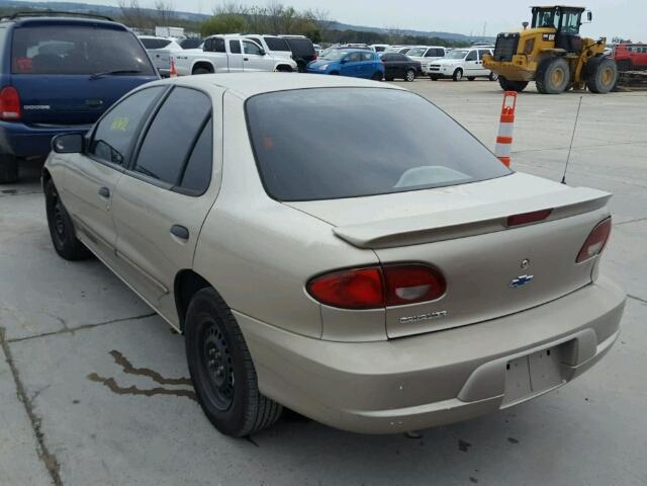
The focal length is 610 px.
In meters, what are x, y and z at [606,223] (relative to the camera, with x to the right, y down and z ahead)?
(1.23, -0.09, 2.64)

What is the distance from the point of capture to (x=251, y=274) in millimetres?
2264

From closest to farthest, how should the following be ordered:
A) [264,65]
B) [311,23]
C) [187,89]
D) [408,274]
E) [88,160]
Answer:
1. [408,274]
2. [187,89]
3. [88,160]
4. [264,65]
5. [311,23]

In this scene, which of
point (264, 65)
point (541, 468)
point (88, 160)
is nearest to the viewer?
point (541, 468)

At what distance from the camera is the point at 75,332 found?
365 centimetres

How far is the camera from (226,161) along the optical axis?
261 centimetres

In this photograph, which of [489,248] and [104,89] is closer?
[489,248]

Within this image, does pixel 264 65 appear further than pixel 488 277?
Yes

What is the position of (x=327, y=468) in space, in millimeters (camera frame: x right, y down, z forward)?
(15, 936, 2521)

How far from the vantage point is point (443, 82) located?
107 feet

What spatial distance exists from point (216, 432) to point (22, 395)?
3.38 feet

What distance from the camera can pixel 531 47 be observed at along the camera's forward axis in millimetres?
22156

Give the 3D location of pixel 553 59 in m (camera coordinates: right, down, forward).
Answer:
(8.46, -6.75, 22.28)

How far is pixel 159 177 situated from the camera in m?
3.10

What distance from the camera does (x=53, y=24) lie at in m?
6.73

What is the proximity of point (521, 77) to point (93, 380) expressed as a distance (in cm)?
2234

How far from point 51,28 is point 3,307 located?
400 centimetres

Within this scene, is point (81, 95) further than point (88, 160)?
Yes

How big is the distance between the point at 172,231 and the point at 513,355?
5.15 ft

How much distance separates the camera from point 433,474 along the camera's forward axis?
8.16ft

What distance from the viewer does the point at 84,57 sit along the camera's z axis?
674cm

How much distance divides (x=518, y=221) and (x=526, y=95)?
23165 millimetres

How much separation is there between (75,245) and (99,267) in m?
0.25
